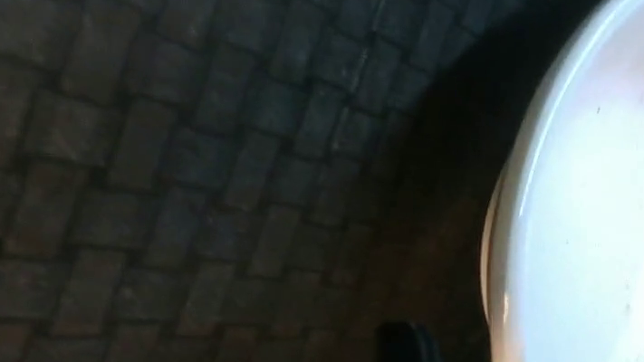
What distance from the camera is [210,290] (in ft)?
0.396

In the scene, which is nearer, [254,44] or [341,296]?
[254,44]

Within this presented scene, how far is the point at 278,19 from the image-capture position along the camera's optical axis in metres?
0.114

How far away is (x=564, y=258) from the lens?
17.9 cm

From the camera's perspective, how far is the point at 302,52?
119mm

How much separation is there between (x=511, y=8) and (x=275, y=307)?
7.2 cm

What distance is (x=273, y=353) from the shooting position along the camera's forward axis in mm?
136

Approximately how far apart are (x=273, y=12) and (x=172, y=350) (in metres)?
0.051

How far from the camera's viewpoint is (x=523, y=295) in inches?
4.95

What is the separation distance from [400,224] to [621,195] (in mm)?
67

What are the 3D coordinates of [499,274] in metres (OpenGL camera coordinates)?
(0.027, -0.014, -0.124)

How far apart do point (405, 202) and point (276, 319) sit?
34 mm

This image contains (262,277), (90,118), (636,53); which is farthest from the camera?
(636,53)

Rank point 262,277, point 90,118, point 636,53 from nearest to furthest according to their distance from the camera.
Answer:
point 90,118
point 262,277
point 636,53

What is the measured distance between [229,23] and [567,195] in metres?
0.096

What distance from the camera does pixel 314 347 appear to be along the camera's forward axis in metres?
0.144

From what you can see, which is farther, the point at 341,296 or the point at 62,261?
the point at 341,296

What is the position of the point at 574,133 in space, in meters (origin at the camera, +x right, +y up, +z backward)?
(0.052, 0.010, -0.169)

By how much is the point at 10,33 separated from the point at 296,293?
0.219ft

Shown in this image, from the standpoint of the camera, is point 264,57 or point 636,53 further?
point 636,53

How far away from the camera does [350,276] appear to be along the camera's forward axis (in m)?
0.145

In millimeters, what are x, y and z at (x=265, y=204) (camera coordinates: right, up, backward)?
(-9, -4, -124)

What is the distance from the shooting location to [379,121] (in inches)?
5.42
